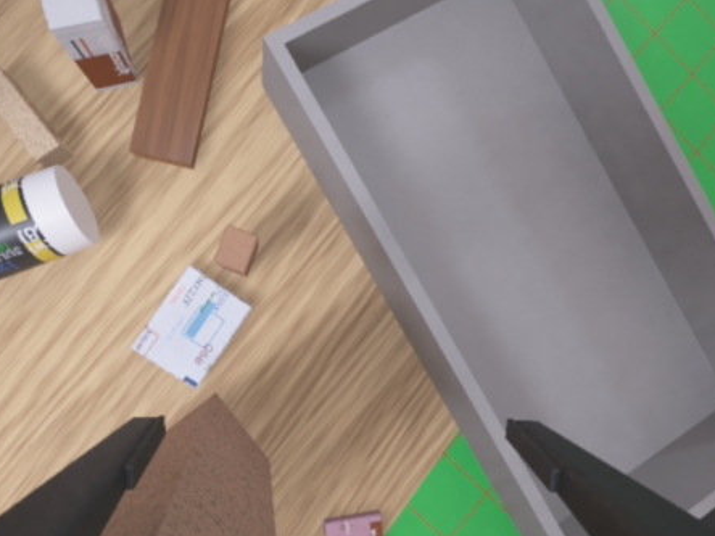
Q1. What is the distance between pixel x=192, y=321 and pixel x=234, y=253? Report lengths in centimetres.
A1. 6.6

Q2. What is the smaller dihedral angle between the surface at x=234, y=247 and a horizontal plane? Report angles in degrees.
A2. 0

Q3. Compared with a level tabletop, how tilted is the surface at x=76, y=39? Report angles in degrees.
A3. 90

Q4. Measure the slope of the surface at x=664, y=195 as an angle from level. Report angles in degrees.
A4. 90

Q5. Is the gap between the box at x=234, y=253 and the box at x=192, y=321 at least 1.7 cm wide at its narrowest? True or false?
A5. False

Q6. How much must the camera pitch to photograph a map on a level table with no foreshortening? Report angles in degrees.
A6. 13

